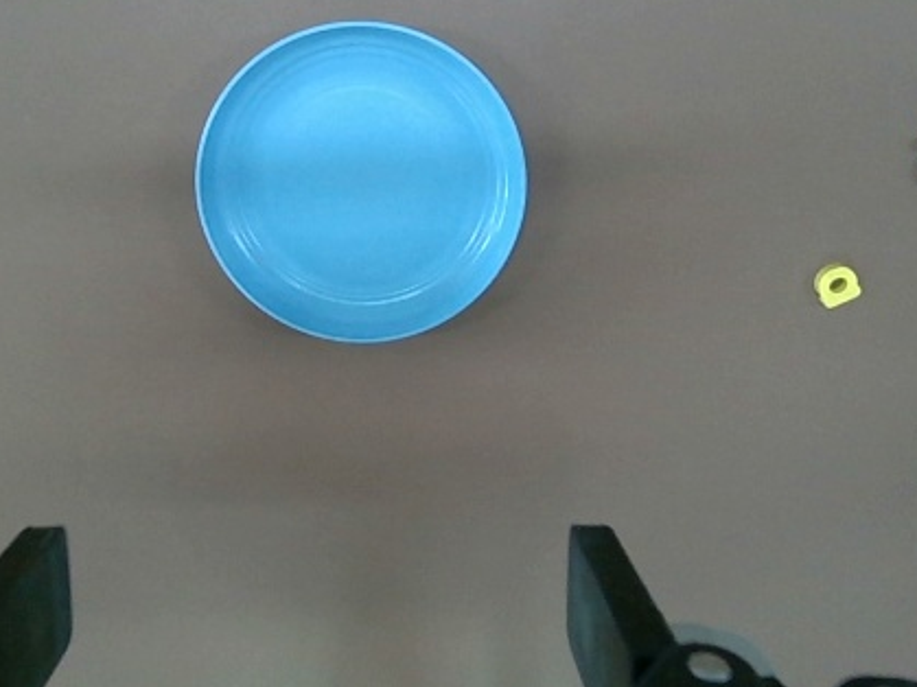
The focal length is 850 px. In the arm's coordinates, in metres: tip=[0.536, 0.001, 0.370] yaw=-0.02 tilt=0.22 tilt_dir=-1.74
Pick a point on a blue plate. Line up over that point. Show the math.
Blue plate: pixel (360, 154)
Going straight down, the gripper lands at: (376, 144)
Error right in the image: about -0.010 m
Error up in the image: about -0.005 m
Image right, in the arm's axes = (cos(yaw), sin(yaw)) = (cos(-0.02), sin(-0.02)) = (1.000, -0.020)
Image up, in the arm's axes = (-sin(yaw), cos(yaw)) = (0.020, 1.000)
Move = error right * image right + error up * image up = -0.010 * (1.000, -0.020) + (-0.005) * (0.020, 1.000) = (-0.010, -0.005) m
New position = tip + move = (0.536, 0.001) + (-0.010, -0.005) = (0.526, -0.004) m
Distance to move = sqrt((-0.010)^2 + (-0.005)^2) = 0.011 m
Lined up before moving (within 0.02 m)? 0.011 < 0.02, so yes
